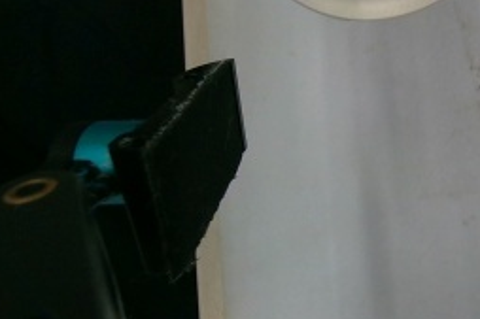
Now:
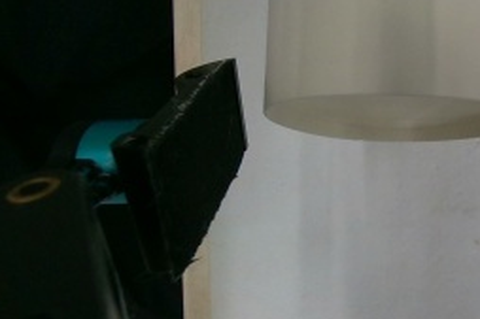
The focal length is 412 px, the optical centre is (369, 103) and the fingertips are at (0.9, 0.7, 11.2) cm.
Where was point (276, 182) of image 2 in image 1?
[278, 181]
